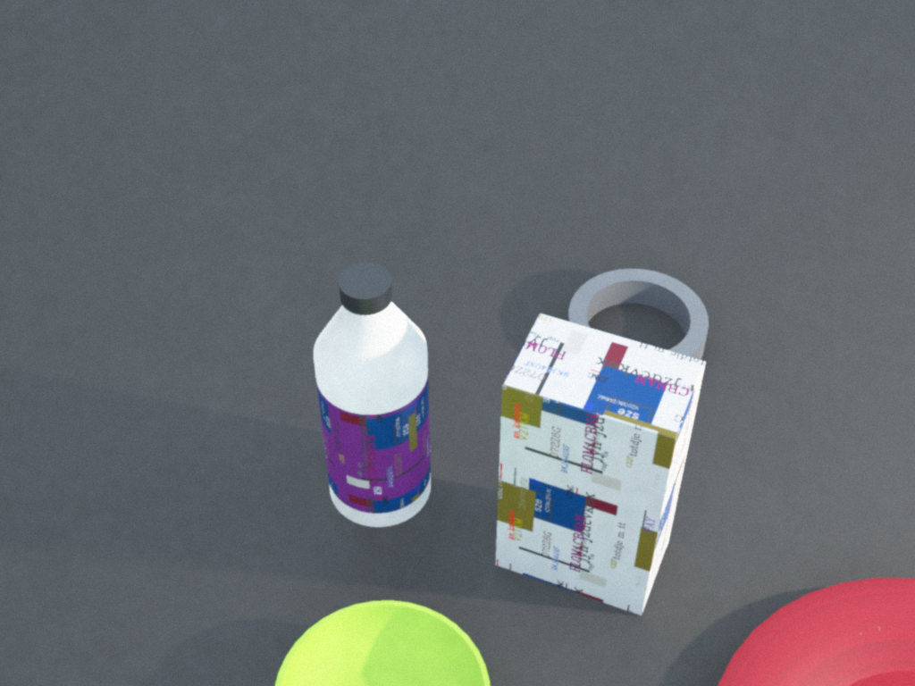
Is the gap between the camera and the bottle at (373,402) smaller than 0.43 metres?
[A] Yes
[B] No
B
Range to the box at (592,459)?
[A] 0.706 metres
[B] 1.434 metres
A
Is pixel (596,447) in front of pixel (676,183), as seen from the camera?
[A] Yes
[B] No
A
